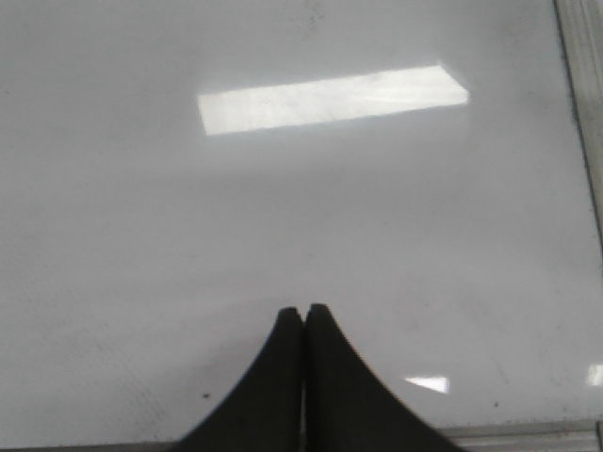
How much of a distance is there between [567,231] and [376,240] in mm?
57

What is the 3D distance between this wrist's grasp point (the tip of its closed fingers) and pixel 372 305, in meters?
0.031

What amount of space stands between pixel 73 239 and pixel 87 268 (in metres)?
0.011

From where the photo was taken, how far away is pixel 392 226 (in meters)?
0.145

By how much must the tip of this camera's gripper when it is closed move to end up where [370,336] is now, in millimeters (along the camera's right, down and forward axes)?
(19, 4, 21)

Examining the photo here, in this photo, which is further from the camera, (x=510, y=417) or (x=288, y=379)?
(x=510, y=417)

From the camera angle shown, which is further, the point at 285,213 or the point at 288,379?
the point at 285,213

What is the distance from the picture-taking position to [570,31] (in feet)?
0.498

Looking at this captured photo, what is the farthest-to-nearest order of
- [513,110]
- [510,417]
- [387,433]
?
[513,110], [510,417], [387,433]

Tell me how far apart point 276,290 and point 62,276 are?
6.9cm

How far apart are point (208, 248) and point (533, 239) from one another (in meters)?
0.101

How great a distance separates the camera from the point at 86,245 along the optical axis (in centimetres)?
15.0

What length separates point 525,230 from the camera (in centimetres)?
14.2

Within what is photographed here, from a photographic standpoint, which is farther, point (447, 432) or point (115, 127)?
point (115, 127)

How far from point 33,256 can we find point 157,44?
0.082 metres

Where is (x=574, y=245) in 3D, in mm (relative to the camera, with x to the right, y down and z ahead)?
(81, 9, 140)

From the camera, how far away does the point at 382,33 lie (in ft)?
0.519

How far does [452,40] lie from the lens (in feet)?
0.513

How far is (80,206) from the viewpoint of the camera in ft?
0.501

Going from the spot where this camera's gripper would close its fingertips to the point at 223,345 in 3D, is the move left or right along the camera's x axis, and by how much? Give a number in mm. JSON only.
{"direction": "left", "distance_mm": 25}

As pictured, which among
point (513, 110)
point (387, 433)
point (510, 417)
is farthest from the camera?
point (513, 110)

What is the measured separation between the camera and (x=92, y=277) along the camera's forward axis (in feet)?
0.486

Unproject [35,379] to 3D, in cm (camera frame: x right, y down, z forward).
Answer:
(-8.3, 5.1, 14.4)

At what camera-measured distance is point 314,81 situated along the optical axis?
6.17 inches

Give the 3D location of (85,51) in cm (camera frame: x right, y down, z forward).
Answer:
(-7.7, -5.8, 16.3)

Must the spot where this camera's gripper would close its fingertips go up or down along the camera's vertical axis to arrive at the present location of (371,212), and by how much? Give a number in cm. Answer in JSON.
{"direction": "up", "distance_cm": 3.3}

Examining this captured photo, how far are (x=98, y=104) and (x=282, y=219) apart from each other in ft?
0.247
